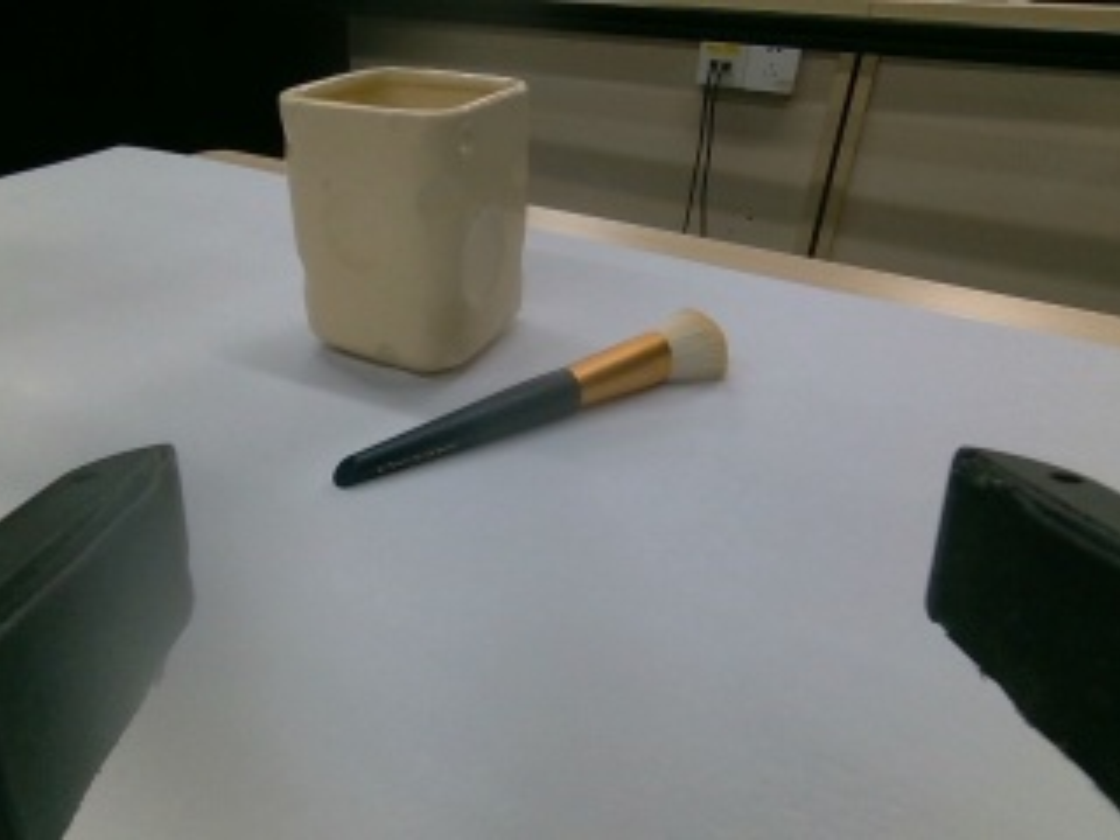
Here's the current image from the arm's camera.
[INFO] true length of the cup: 13.7 centimeters
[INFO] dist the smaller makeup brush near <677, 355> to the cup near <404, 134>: 13.8 centimeters
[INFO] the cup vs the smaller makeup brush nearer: The cup
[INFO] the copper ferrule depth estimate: 30.5 centimeters
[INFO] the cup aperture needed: 9.5 centimeters
